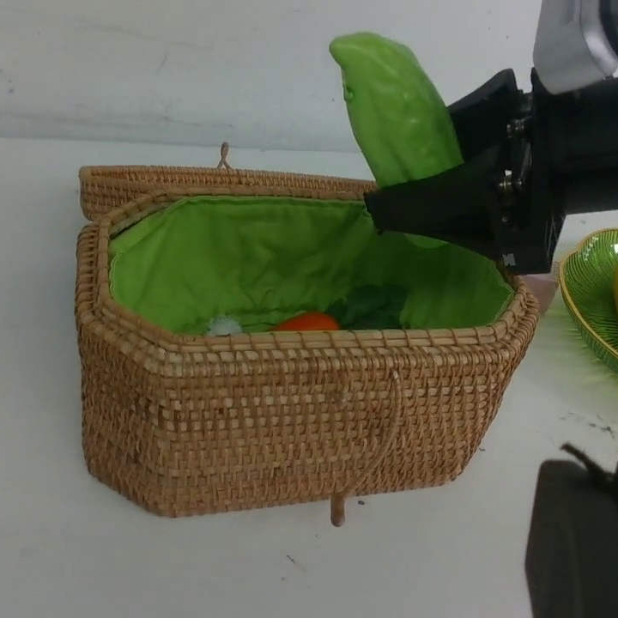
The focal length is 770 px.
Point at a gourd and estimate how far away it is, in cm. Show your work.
Position in the image: (401, 112)
Opposite edges: (349, 118), (436, 89)
Size in pixels = sqrt((436 - 349)^2 + (118 - 89)^2) = 92 px
True size ≈ 4.5 cm
Depth = focal length * true size / size in pixels = 770 * 4.5 / 92 = 37.7 cm
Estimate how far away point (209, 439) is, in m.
0.411
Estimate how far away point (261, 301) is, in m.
0.521
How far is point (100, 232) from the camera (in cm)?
42.6
